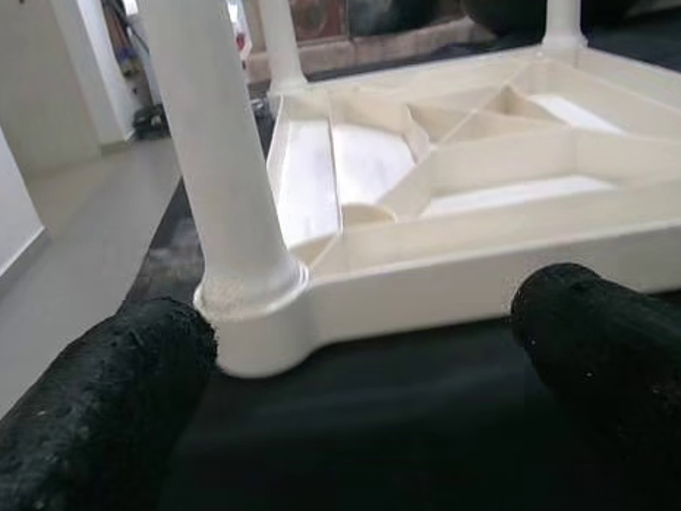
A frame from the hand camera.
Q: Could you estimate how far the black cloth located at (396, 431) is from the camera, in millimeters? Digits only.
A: 219
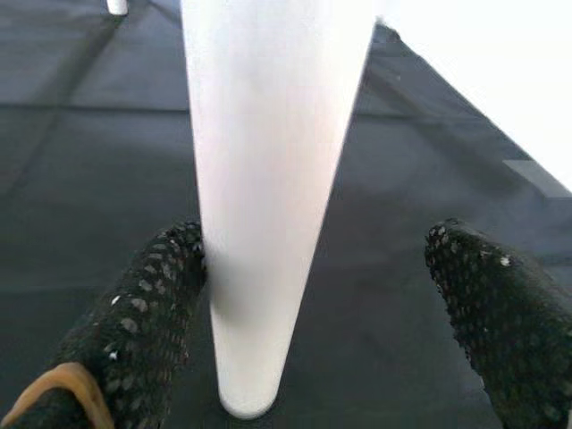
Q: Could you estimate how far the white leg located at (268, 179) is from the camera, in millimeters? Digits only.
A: 66
